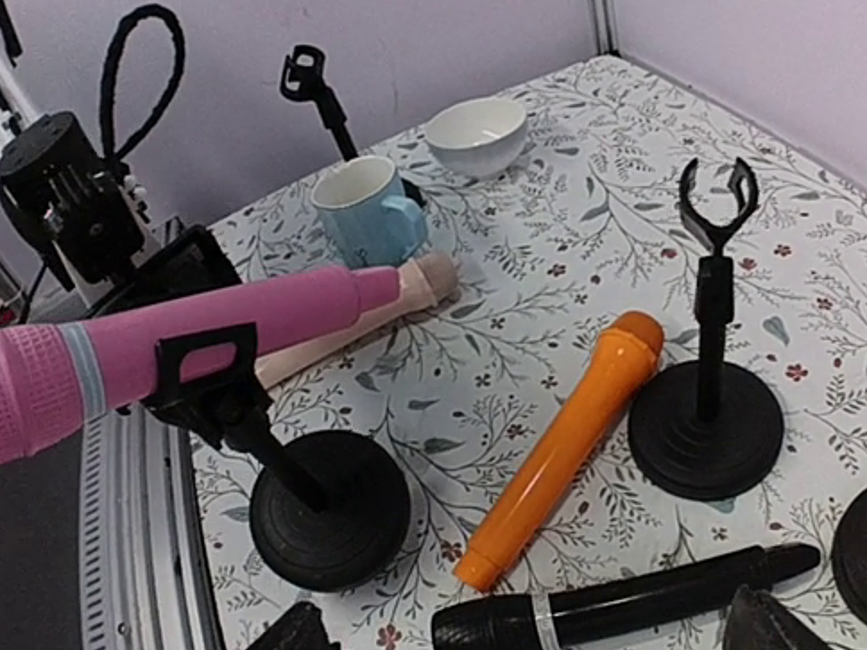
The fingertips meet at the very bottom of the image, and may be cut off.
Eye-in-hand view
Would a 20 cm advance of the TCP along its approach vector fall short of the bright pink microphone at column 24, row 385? no
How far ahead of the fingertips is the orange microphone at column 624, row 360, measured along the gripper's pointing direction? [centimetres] 31.3 cm forward.
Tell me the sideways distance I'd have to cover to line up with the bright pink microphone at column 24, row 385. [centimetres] Best guess: 16.0 cm left.
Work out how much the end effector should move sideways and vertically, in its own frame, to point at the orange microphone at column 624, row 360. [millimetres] Move 73 mm right and 121 mm down.
